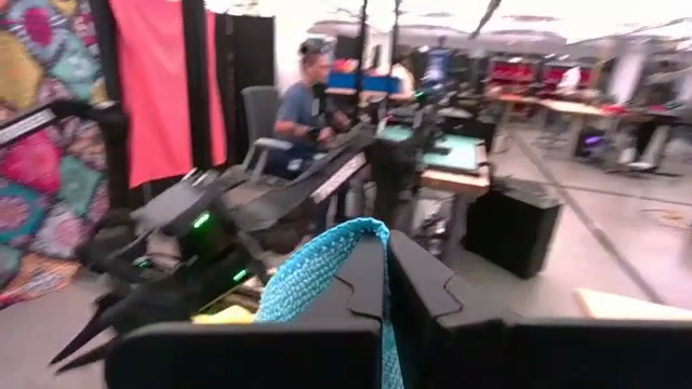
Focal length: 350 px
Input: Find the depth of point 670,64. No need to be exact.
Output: Approximately 486 cm.
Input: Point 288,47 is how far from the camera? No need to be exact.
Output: The depth is 366 cm.
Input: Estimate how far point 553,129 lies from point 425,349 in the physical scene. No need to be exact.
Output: Roughly 657 cm in a straight line.
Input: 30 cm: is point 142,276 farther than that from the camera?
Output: yes
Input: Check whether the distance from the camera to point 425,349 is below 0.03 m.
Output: no
